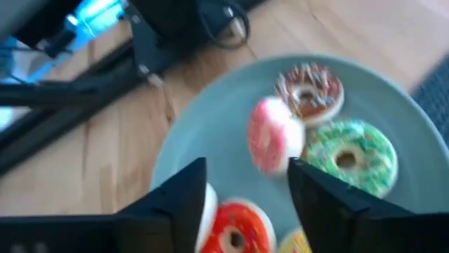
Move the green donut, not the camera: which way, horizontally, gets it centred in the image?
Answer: Left
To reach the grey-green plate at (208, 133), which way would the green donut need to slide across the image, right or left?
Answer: Left
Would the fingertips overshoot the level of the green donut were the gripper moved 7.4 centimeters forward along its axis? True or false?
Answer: True
